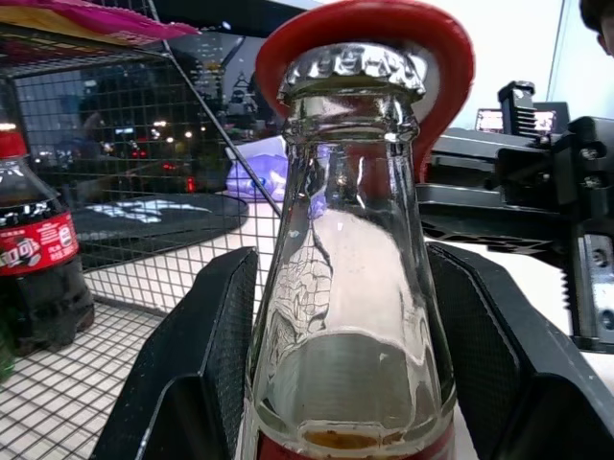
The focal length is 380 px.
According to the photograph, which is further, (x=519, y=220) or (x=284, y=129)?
(x=519, y=220)

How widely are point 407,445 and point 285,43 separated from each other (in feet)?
0.263

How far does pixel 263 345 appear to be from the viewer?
0.076 meters

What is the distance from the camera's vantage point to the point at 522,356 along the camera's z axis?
6.0 centimetres

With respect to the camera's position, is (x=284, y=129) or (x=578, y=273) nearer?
(x=284, y=129)

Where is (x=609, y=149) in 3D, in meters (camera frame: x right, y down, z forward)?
(0.094, -0.025, 0.116)

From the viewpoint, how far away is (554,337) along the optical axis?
2.47 inches

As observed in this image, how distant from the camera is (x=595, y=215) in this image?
0.366 feet

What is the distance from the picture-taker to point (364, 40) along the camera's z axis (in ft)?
0.236

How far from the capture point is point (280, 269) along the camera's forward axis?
0.078 metres

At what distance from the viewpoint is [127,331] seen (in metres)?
0.290

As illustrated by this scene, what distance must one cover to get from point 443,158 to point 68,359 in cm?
27.0

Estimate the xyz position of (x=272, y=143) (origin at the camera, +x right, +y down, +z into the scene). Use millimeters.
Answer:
(-61, -158, 692)

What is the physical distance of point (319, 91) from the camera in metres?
0.076

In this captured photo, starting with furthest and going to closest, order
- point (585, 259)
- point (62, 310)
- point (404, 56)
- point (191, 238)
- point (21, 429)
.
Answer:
point (191, 238)
point (62, 310)
point (21, 429)
point (585, 259)
point (404, 56)

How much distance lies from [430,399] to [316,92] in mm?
64

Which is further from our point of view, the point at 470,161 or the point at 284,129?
the point at 470,161

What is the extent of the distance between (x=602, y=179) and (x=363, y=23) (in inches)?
3.81

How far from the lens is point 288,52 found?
7.4 centimetres

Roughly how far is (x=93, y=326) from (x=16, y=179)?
0.123m

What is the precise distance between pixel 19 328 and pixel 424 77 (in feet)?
1.014

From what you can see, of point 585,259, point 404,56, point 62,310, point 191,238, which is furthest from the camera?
point 191,238

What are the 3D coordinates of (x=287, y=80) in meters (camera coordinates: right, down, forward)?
(-0.004, -0.030, 0.077)
